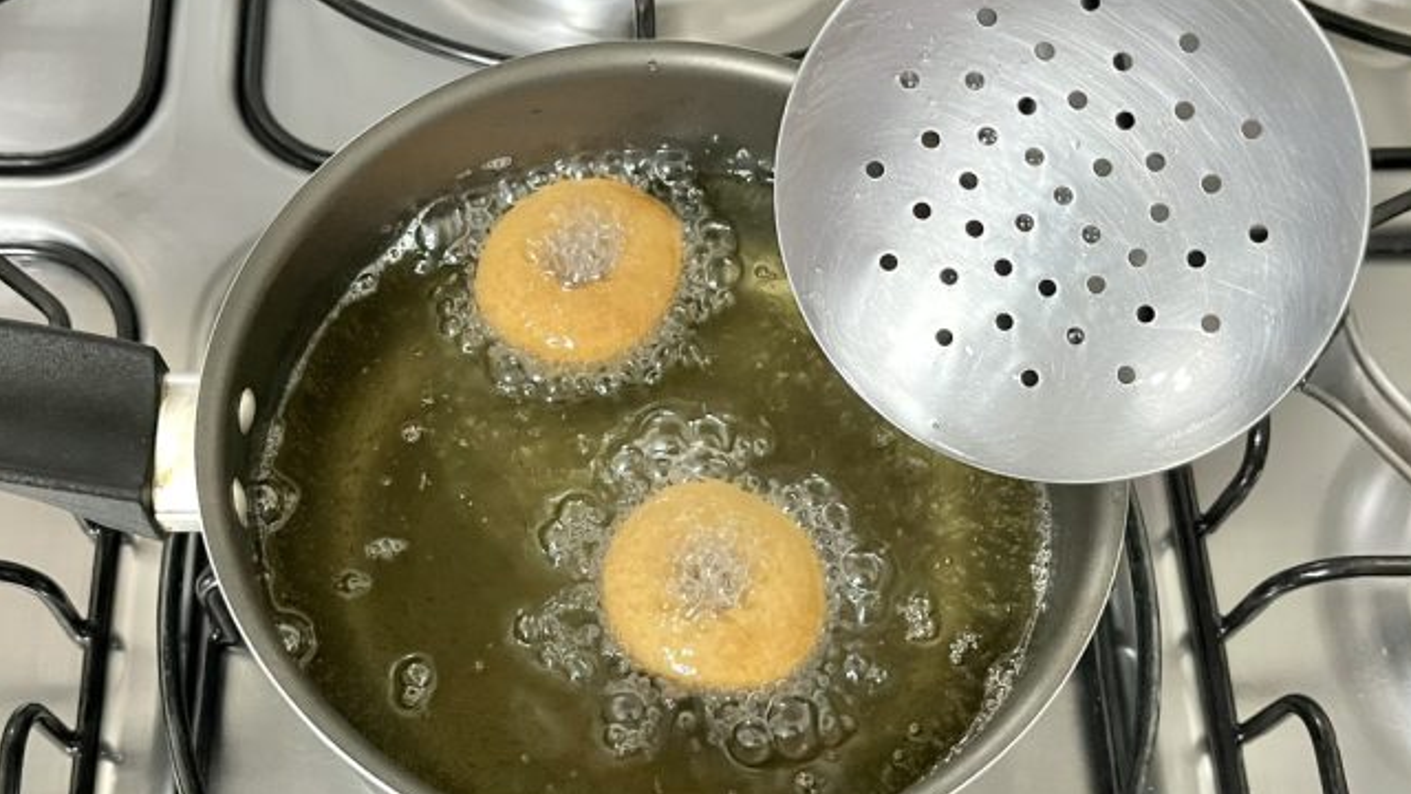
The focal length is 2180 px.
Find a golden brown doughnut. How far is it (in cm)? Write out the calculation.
Location: (713, 587)
Edges: (609, 548), (821, 629)
Size in pixels = sqrt((821 - 609)^2 + (629 - 548)^2) = 227 px
True size: about 4.8 cm
Depth = focal length * true size / size in pixels = 2180 * 4.8 / 227 = 46.1 cm
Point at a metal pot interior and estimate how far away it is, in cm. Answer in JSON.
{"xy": [369, 228], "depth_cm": 48.6}
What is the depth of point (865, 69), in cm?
44.4
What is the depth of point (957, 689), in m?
0.467
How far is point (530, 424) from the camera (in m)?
0.492
